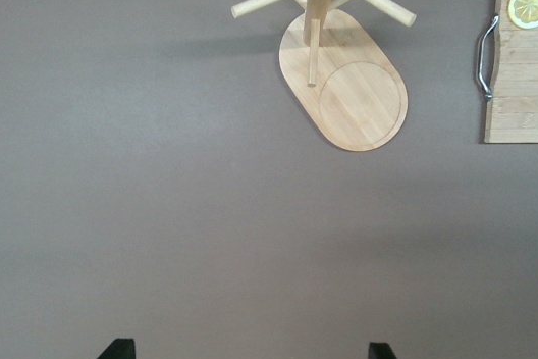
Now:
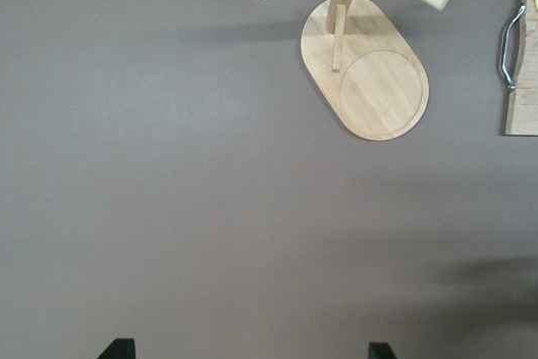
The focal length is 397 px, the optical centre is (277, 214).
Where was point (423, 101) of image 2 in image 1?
[402, 111]
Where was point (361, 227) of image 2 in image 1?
[344, 238]
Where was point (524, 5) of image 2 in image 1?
[497, 16]
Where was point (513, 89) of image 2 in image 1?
[490, 98]
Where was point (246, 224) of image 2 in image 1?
[229, 238]
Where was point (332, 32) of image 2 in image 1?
[309, 45]
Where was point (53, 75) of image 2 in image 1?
[31, 92]
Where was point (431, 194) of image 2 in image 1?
[413, 203]
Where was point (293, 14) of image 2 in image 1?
[271, 28]
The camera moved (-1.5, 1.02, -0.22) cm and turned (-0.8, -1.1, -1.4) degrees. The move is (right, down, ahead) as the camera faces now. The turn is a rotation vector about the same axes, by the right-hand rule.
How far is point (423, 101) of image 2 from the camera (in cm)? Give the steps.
In image 1: (402, 111)
Lens distortion: small
Corrected for the turn = (402, 111) rotated by (0.8, 1.1, 1.4) degrees = (413, 108)
Shift in x = 413 - 423 = -10 px
Pixels from centre = 413 - 277 = 136 px
Depth = (focal length × move right - pixels from centre × move ahead) / shift = (397 × (-1.5) - 136 × (-0.22)) / (-10) = (-595.5 - (-29.92)) / (-10) = -565.58 / (-10) = 56.6 cm
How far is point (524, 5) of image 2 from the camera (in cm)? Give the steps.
In image 1: (497, 16)
Lens distortion: small
Corrected for the turn = (497, 16) rotated by (0.8, 1.1, 1.4) degrees = (514, 12)
Shift in x = 514 - 524 = -10 px
Pixels from centre = 514 - 277 = 237 px
Depth = (focal length × move right - pixels from centre × move ahead) / shift = (397 × (-1.5) - 237 × (-0.22)) / (-10) = (-595.5 - (-52.14)) / (-10) = -543.36 / (-10) = 54.3 cm
